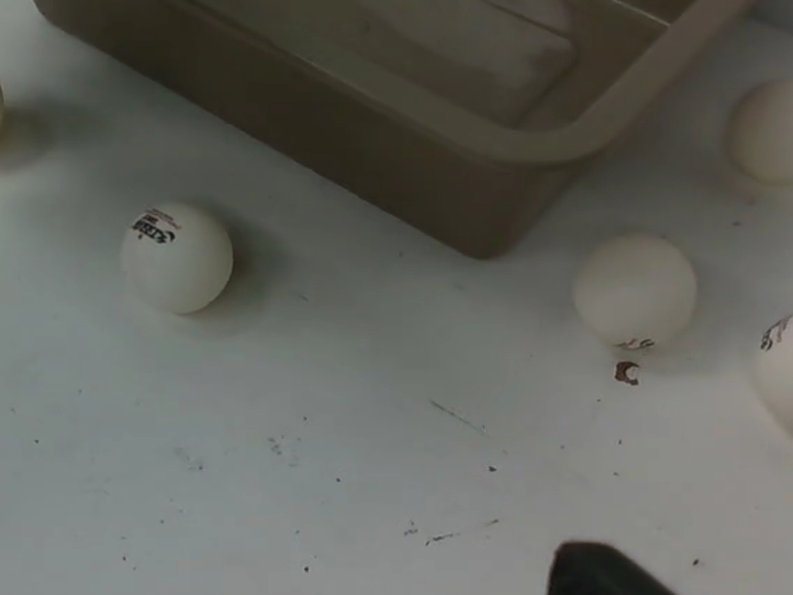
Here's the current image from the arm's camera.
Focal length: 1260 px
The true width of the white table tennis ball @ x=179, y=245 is 3.9cm.
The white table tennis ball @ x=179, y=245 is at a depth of 43.5cm.
